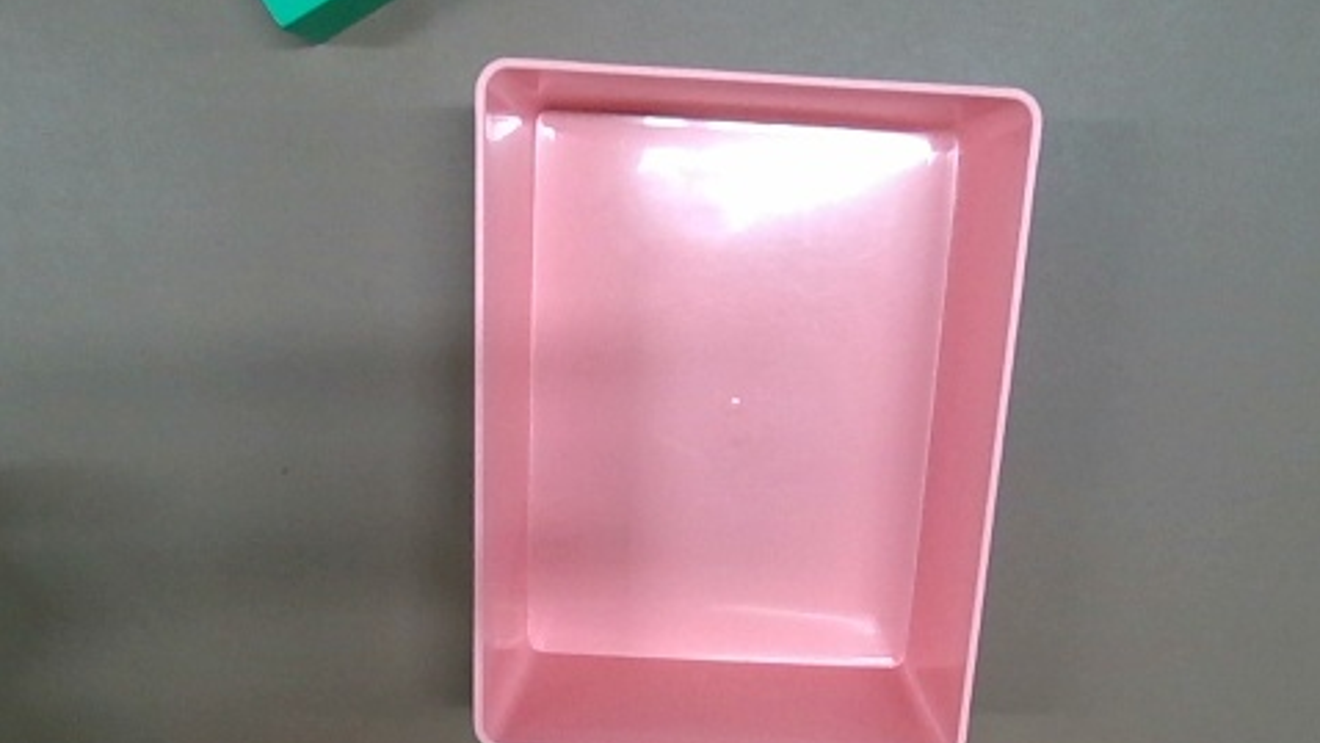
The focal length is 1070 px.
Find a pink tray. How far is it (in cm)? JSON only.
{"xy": [515, 423], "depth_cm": 55.0}
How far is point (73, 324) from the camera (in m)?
0.568
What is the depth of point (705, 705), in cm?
57.0
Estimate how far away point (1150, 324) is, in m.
0.573
